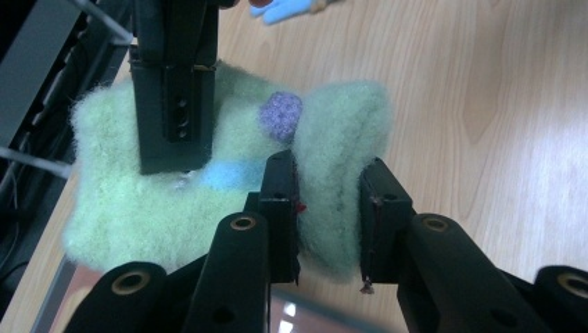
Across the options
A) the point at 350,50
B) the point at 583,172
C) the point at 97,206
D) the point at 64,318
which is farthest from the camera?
the point at 64,318

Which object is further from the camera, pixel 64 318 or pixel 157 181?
pixel 64 318

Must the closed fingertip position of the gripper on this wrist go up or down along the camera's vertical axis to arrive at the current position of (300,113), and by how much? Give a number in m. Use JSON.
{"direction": "up", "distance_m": 0.024}

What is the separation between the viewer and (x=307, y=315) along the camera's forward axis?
0.752 feet

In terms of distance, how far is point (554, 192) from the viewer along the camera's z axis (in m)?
0.198

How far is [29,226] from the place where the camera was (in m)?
1.482

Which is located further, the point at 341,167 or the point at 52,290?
the point at 52,290

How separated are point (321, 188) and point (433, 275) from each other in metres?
0.035

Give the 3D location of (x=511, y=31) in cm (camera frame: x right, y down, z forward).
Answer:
(17.7, -11.0, 24.3)

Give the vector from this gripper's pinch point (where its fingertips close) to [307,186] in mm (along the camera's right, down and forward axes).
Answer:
(-6, -2, -30)

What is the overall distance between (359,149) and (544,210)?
7.43 inches

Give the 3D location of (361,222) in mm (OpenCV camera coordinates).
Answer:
(18, 15, 82)

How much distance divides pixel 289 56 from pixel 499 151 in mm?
219

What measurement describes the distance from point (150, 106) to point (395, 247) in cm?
8.2

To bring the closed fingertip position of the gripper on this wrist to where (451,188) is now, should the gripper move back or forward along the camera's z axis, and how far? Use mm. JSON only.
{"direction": "forward", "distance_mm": 109}

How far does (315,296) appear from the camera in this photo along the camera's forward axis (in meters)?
0.235

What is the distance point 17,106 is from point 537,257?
1.864 metres

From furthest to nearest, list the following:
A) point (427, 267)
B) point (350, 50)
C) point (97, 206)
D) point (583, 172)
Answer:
1. point (350, 50)
2. point (583, 172)
3. point (97, 206)
4. point (427, 267)

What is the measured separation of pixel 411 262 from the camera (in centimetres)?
6.8

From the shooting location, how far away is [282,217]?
6.8 centimetres

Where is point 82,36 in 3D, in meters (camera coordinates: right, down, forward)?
(-1.288, -0.792, 1.817)

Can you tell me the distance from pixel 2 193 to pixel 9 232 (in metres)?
0.198

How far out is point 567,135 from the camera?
0.205 meters

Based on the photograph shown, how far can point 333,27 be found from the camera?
0.315 meters

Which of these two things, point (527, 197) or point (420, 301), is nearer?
point (420, 301)

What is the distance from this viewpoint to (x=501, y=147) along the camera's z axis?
21.8 centimetres

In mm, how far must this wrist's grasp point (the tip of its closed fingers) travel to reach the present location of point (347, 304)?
149
